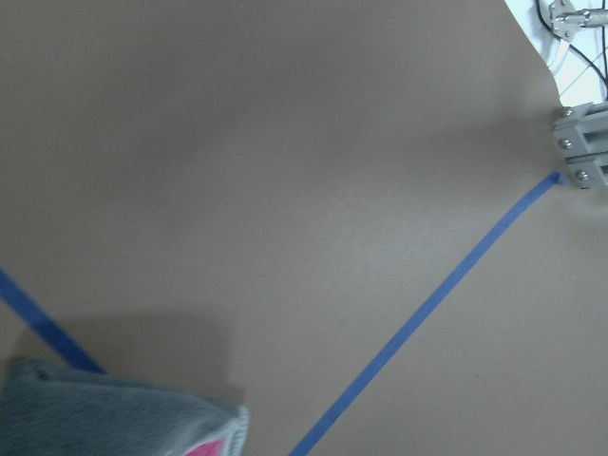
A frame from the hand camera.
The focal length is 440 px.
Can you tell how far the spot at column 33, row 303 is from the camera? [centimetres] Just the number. 22.9
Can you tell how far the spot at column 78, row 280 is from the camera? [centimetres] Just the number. 23.7
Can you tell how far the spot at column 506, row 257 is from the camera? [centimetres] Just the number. 35.3
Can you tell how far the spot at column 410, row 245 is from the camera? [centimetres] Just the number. 31.9
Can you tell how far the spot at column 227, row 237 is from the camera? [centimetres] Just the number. 26.8
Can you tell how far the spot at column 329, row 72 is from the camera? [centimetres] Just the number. 29.4
